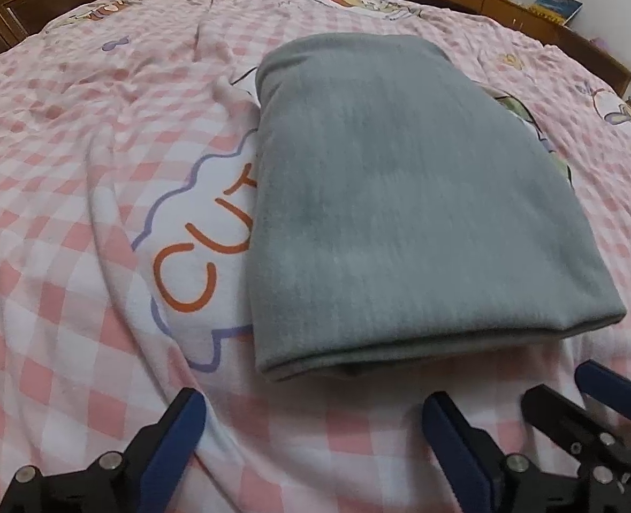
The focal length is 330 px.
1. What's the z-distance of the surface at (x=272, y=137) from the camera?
12.6 cm
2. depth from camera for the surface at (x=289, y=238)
10.2 cm
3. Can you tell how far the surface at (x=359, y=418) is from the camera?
10.5 cm
